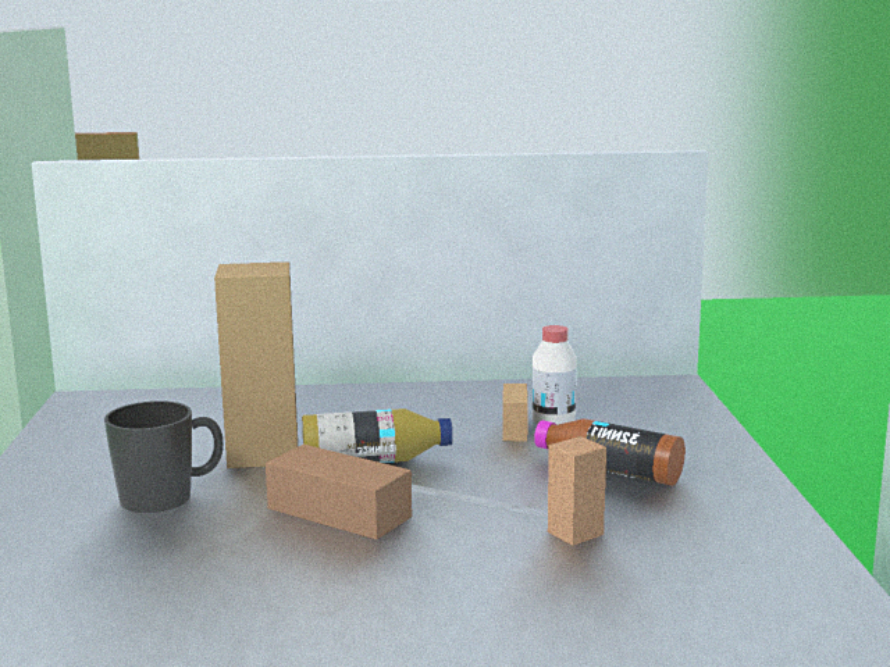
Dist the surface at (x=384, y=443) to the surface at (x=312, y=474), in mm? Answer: 141 millimetres
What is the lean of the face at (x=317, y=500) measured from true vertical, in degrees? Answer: 0 degrees
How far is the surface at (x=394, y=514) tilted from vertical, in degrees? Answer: 0 degrees
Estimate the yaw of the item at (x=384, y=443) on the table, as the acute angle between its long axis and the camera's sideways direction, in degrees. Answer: 10 degrees
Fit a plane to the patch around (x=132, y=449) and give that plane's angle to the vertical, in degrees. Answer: 4 degrees
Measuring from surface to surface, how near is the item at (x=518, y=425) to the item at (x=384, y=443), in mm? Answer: 67 millimetres
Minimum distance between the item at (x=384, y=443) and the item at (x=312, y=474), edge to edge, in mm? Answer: 32 millimetres
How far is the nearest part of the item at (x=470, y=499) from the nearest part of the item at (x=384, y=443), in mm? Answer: 41 millimetres
